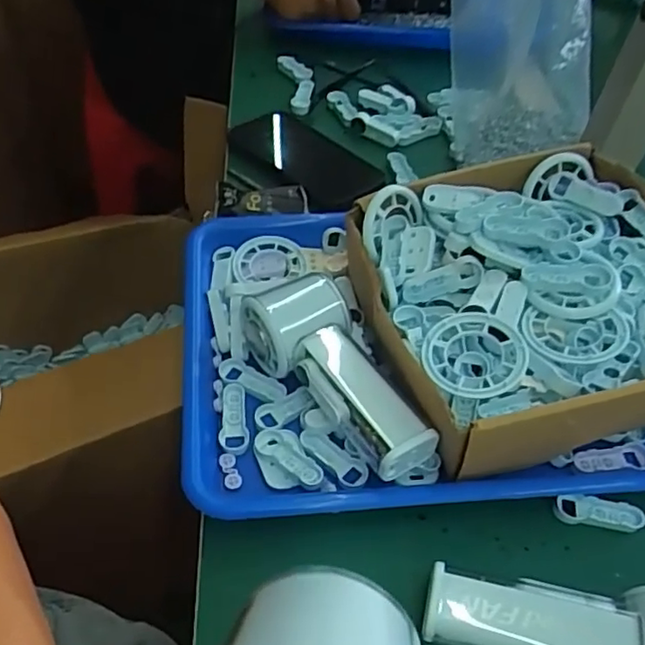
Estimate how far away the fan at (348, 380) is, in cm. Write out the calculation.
Edge pixels: (269, 287), (397, 480)
Physical size ≈ 14.8 cm
Size in the image = √((397 - 269)² + (480 - 287)²) = 232 px
Focal length ≈ 610 px
Depth = focal length · physical size / size in the image = 610 · 14.8 / 232 = 38.9 cm
